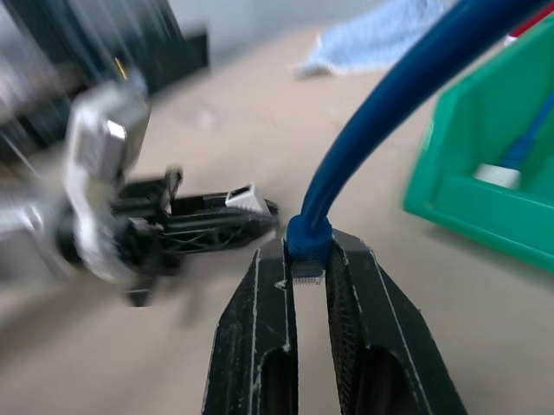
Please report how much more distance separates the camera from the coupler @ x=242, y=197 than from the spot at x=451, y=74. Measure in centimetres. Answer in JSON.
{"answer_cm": 17.8}
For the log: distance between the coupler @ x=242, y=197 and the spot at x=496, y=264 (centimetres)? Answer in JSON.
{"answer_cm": 14.7}
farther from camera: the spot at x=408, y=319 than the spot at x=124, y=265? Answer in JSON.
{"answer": false}
